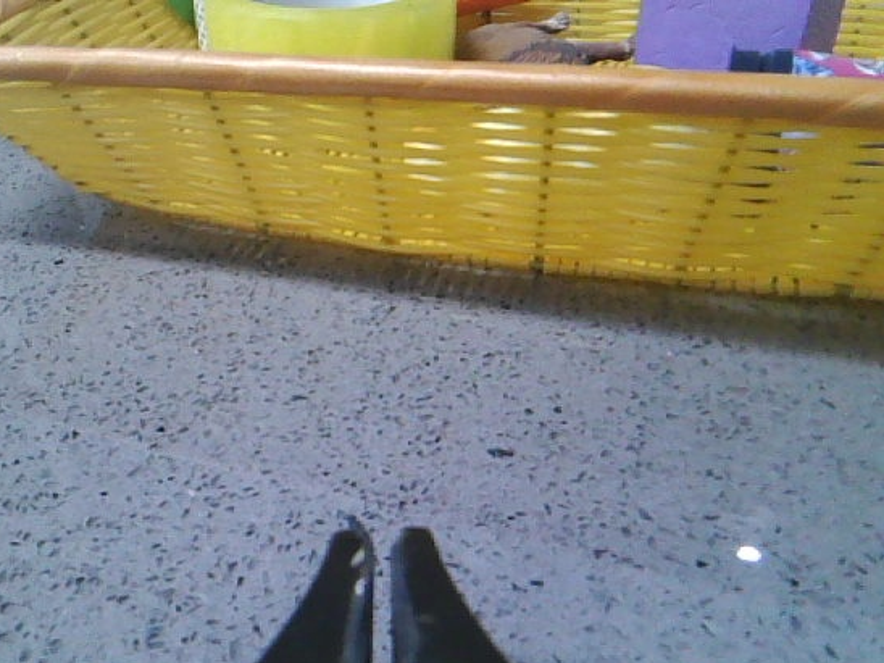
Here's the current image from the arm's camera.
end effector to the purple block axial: 22.3 centimetres
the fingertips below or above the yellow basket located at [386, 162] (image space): below
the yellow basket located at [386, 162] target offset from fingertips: 0.4 centimetres to the right / 4.8 centimetres up / 12.4 centimetres forward
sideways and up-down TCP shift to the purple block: 13.3 centimetres to the right / 8.6 centimetres up
